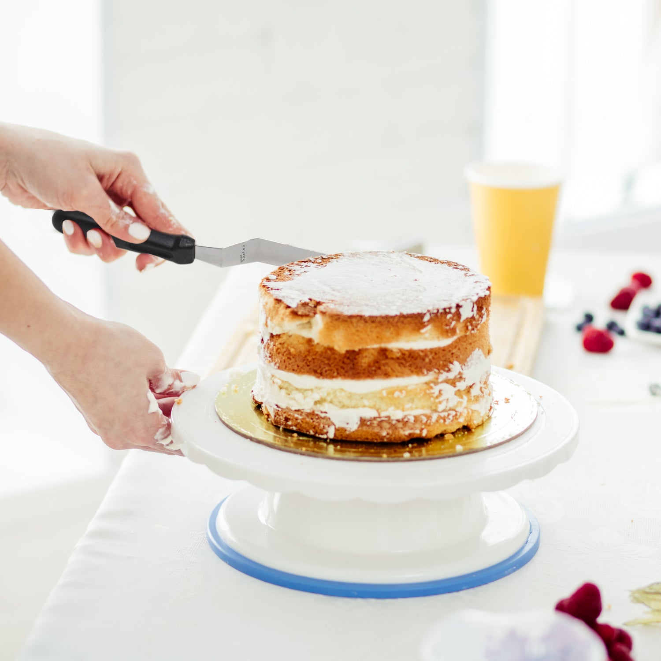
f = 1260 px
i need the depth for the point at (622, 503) 852 millimetres.
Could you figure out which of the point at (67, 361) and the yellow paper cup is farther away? The yellow paper cup.
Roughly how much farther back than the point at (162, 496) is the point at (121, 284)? 989 millimetres.
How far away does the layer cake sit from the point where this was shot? 745 millimetres.
